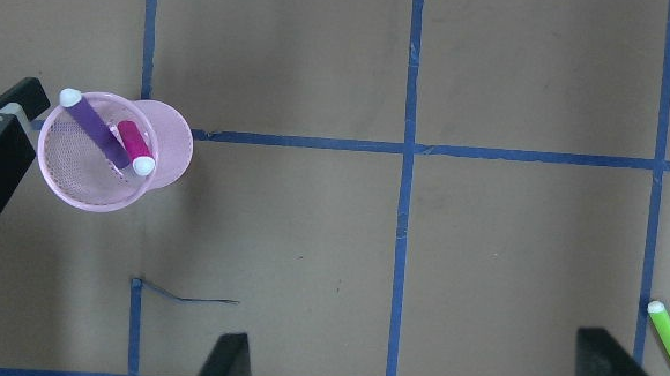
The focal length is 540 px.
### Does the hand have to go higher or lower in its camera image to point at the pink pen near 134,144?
The gripper should go up.

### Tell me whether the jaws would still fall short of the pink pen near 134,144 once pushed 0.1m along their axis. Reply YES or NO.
YES.

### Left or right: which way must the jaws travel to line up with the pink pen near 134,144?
My answer: left.

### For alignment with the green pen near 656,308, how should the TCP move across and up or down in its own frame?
The gripper should go 0.26m right and 0.13m down.

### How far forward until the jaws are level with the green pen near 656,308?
Roughly 0.34m.

